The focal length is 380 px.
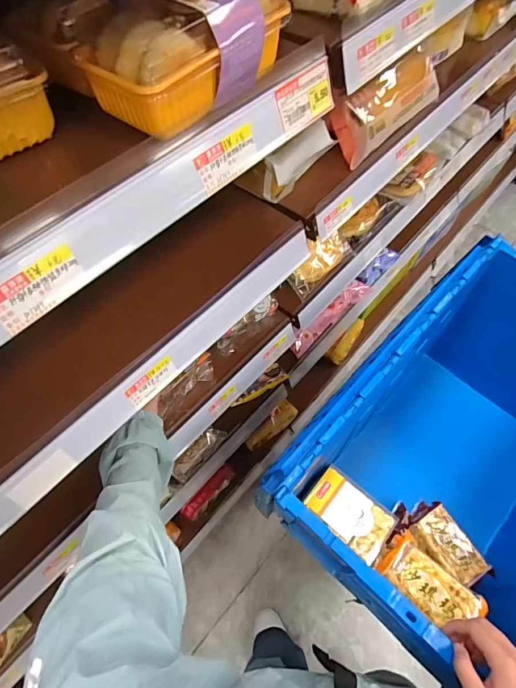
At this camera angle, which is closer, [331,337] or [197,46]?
[197,46]

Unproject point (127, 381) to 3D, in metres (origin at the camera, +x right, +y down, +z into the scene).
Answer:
(-0.145, 0.042, 0.419)

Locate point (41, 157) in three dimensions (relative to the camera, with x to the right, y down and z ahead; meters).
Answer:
(-0.170, -0.145, 0.302)

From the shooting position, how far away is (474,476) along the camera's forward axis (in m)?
0.880

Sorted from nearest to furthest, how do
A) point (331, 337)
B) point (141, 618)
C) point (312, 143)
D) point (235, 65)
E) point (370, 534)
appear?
point (141, 618)
point (235, 65)
point (312, 143)
point (370, 534)
point (331, 337)

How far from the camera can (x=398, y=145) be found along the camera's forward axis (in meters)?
0.629

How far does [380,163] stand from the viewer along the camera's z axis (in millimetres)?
610

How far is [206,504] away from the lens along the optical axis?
108.9 centimetres

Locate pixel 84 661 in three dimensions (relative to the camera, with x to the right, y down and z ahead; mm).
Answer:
(-101, 185, 213)

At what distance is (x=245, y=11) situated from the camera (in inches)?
10.89

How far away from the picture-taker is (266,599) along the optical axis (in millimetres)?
1173

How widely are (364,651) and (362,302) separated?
102.5cm

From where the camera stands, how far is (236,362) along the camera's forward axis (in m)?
0.702

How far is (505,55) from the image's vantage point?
0.796 m

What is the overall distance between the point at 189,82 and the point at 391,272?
1.050 metres

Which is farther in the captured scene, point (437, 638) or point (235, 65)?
point (437, 638)

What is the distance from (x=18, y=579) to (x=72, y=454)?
0.894 feet

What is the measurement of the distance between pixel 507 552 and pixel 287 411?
663mm

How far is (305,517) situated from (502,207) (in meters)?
2.328

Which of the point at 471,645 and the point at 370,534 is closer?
the point at 471,645

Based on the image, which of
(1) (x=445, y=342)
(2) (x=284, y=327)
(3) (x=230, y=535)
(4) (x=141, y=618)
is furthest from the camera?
(3) (x=230, y=535)

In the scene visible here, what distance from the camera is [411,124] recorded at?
63.6 cm

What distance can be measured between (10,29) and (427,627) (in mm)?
695
